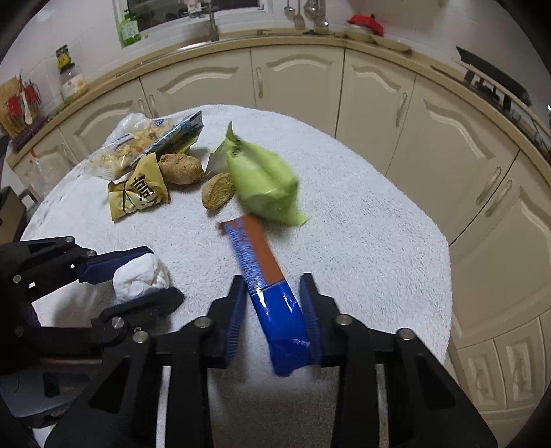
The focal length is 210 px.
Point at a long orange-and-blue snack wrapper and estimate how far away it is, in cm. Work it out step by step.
Position in the image: (278, 310)
Edges: (251, 300), (289, 286)
Size in the image = sqrt((289 - 251)^2 + (300 - 286)^2) = 40 px
Actual size ≈ 2.2 cm
Depth = focal length * actual size / size in the image = 210 * 2.2 / 40 = 11.6 cm
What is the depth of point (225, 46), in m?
0.542
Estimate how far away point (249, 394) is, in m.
0.085
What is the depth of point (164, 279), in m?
0.111
